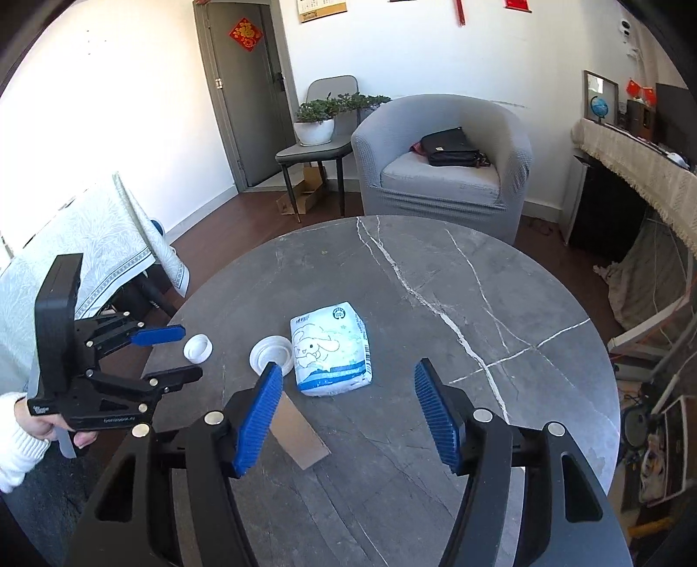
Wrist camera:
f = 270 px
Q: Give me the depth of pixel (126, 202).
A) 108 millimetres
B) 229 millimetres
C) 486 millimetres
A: C) 486 millimetres
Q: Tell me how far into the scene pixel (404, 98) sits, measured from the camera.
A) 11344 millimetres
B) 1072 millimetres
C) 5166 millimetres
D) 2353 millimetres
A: B) 1072 millimetres
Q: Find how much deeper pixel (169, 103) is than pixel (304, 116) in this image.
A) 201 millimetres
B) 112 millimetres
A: A) 201 millimetres
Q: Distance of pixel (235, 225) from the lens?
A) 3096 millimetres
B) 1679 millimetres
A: B) 1679 millimetres
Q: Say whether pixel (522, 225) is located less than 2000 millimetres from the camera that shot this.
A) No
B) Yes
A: B) Yes
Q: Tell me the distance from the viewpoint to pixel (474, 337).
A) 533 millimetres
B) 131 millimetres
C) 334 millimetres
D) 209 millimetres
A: D) 209 millimetres
